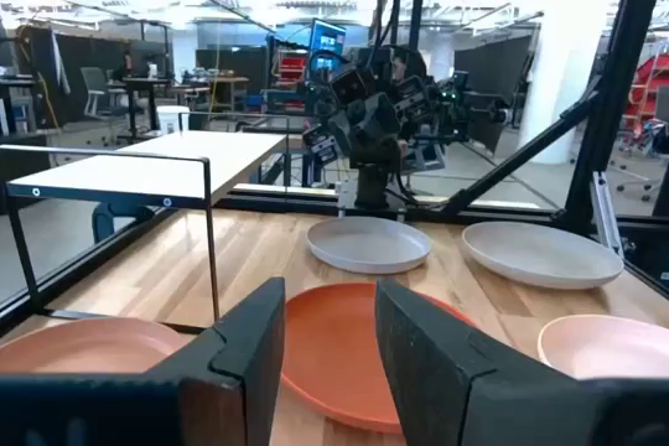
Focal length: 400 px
Please estimate how far the tan plate at (x=113, y=345) lies ahead of the gripper tips along its pointing axis. Answer in m. Along the gripper's pointing direction, the tan plate at (x=113, y=345) lies ahead of the fingertips by 0.224 metres.
Which way, and how far, should the hand shift sideways to be centered on the tan plate at (x=113, y=345), in m? Laterally, the tan plate at (x=113, y=345) lies away from the gripper tips by 0.189 metres left.
How far should the fingers shift up or down, in the wrist frame, to be in line with the tan plate at (x=113, y=345), in m? In the gripper's frame, the tan plate at (x=113, y=345) sits relative to its pointing line, up or down, at 0.182 metres down.
displacement to the pink plate at (x=595, y=346), fingertip origin, gripper axes
Answer in m. The move that takes the tool tip to the pink plate at (x=595, y=346), in its own frame, is 0.285 metres right, 0.192 metres down and 0.236 metres forward.
how far ahead along the gripper direction is the terracotta plate at (x=333, y=369)
Answer in m. The remaining forward travel before the fingers are even with the terracotta plate at (x=333, y=369) is 0.188 metres.
gripper cam: up or down to line up with the terracotta plate at (x=333, y=369)? To point straight at the terracotta plate at (x=333, y=369), the robot's hand shifts in its camera picture down.
